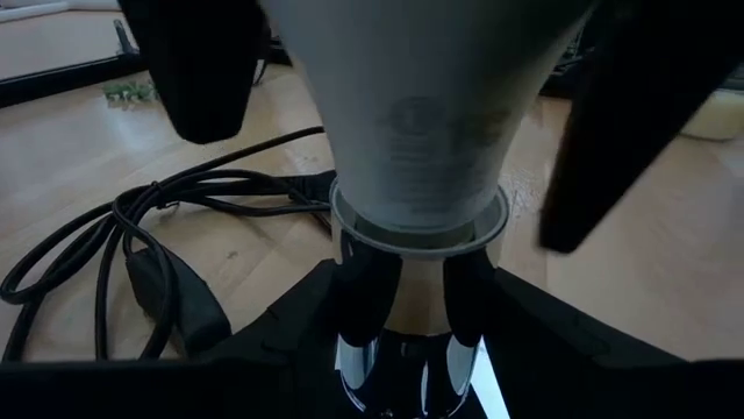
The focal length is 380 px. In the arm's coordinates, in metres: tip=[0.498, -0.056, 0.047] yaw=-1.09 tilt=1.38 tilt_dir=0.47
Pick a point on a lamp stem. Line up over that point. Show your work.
Lamp stem: at (413, 349)
Going straight down, the gripper lands at: (392, 380)
Offset right in the image ~ 0.000 m
Offset up in the image ~ -0.022 m, after correcting for the viewing angle (in raw pixels, the point is above the landing spot)
Image right, in the arm's axes = (cos(yaw), sin(yaw)) = (cos(-1.09), sin(-1.09)) = (0.462, -0.887)
Image up, in the arm's axes = (-sin(yaw), cos(yaw)) = (0.887, 0.462)
Move = offset right * image right + offset up * image up = 0.000 * (0.462, -0.887) + (-0.022) * (0.887, 0.462) = (-0.020, -0.010) m
Target = tip + move = (0.498, -0.056) + (-0.020, -0.010) = (0.478, -0.066) m
Distance to move = sqrt((-0.020)**2 + (-0.010)**2) = 0.022 m
Lined up already (within 0.02 m)? 0.022 >= 0.02, so no
